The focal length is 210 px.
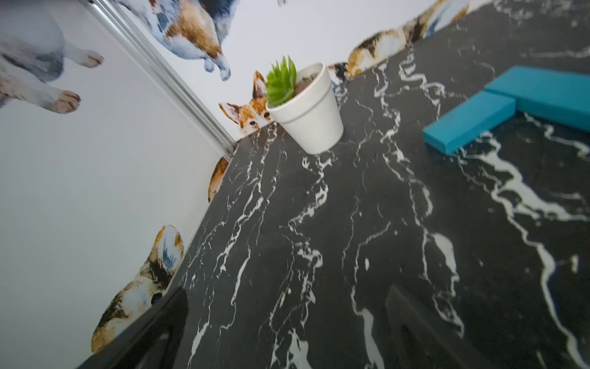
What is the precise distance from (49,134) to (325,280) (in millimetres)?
437

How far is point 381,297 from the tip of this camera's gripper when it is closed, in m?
0.088

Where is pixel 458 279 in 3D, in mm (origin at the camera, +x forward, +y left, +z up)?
(129, -105, -59)

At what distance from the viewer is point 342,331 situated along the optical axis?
0.147 meters

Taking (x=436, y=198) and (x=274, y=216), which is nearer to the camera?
(x=436, y=198)

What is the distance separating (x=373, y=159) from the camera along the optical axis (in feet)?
0.766

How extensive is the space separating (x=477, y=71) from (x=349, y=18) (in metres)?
0.238

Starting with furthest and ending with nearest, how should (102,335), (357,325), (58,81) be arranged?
(58,81) → (102,335) → (357,325)

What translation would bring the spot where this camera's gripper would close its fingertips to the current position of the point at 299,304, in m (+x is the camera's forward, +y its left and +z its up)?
(0.082, -0.009, -0.050)

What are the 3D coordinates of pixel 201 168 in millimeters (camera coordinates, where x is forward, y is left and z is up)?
(520, 218, 24)

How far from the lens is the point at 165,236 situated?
0.404 metres

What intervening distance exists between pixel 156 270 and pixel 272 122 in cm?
36.9

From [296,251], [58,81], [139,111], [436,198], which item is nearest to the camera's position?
[436,198]

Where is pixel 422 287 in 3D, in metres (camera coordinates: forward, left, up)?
(0.137, -0.089, -0.067)

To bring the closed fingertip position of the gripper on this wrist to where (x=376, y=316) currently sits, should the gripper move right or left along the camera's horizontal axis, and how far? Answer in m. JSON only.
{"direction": "right", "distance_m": 0.060}

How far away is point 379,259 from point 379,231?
23 millimetres

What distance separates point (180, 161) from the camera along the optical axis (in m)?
0.476

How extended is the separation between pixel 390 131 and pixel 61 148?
47.4cm

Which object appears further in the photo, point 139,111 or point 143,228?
point 139,111

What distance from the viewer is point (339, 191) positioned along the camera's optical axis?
0.234 meters

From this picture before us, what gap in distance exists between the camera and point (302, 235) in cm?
22.4

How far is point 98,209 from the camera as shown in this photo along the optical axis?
0.332m

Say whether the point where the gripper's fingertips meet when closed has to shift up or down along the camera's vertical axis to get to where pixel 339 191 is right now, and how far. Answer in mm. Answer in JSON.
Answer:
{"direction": "up", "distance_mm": 38}

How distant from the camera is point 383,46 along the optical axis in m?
0.388

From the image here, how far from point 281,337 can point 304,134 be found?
0.211m

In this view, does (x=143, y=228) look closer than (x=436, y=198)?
No

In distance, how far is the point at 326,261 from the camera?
0.616 feet
